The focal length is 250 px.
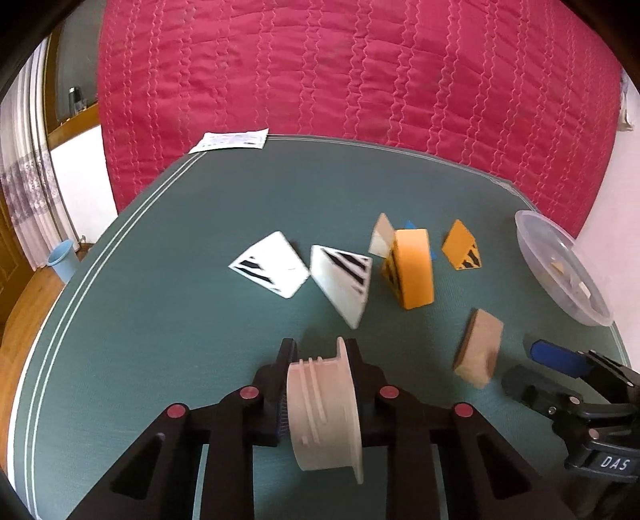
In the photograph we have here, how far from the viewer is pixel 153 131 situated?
433 millimetres

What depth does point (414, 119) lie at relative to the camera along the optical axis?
43.4 cm

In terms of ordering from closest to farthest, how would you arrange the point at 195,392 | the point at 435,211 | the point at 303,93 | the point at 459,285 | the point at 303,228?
1. the point at 195,392
2. the point at 459,285
3. the point at 303,228
4. the point at 435,211
5. the point at 303,93

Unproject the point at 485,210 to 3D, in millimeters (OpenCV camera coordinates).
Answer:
(264, -112, 320)

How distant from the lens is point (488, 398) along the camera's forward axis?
129mm

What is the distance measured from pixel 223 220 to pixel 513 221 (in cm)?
43.8

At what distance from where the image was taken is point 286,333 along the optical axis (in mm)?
155

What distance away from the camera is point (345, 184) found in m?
0.308

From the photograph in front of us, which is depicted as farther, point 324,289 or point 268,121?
point 268,121

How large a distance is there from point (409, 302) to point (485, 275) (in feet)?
0.373

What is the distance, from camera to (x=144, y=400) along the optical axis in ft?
0.355

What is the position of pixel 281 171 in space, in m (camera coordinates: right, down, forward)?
(-0.055, -0.153, 0.320)

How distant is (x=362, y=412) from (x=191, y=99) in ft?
2.116

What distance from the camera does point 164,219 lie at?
227mm

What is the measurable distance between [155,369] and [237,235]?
5.47 inches

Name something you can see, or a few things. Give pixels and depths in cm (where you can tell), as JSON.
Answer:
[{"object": "flat white striped wedge", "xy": [270, 264], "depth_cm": 16.7}, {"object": "blue bin", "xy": [62, 260]}, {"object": "white paper slip", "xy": [232, 141], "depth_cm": 40.0}, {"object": "green table", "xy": [160, 320], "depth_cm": 14.8}, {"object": "upright orange block", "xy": [413, 272], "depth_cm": 17.5}, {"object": "pale flanged spool", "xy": [323, 416], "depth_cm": 6.8}]

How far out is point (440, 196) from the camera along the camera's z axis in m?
0.322

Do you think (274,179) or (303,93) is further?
(303,93)
